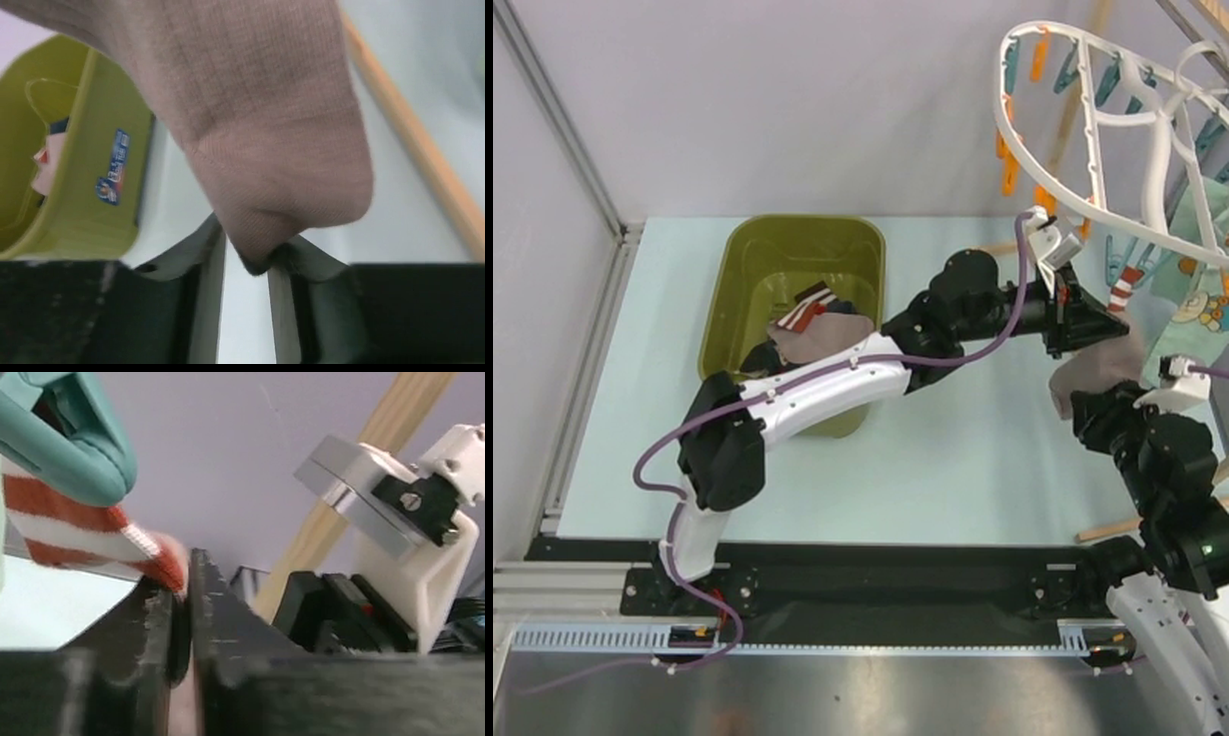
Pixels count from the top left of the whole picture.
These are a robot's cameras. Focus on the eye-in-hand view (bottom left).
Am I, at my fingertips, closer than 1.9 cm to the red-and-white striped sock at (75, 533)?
no
